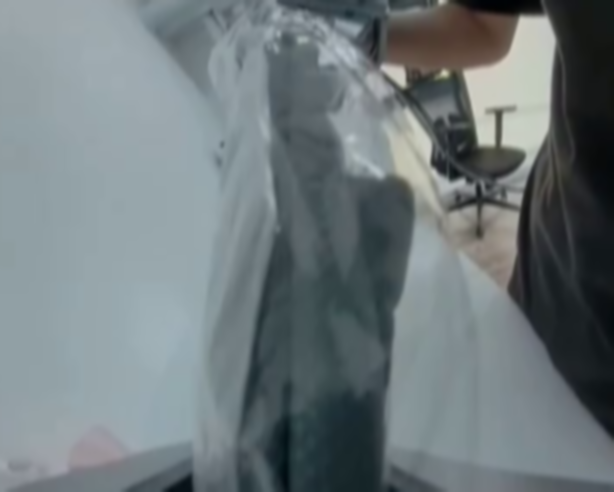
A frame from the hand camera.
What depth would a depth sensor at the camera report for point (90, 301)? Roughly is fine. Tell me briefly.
Roughly 332 mm from the viewpoint.
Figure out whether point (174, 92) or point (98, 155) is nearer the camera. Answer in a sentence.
That would be point (98, 155).
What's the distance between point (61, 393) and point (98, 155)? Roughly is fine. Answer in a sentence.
I get 508 mm.
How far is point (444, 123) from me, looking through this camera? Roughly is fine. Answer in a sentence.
Point (444, 123) sits about 1692 mm away.
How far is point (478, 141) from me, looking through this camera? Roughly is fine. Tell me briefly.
Roughly 2021 mm from the viewpoint.
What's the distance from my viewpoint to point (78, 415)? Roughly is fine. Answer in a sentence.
It's 218 mm away.
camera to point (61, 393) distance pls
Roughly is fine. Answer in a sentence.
I'd say 213 mm.
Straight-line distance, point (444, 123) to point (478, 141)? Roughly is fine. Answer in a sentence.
It comes to 597 mm.
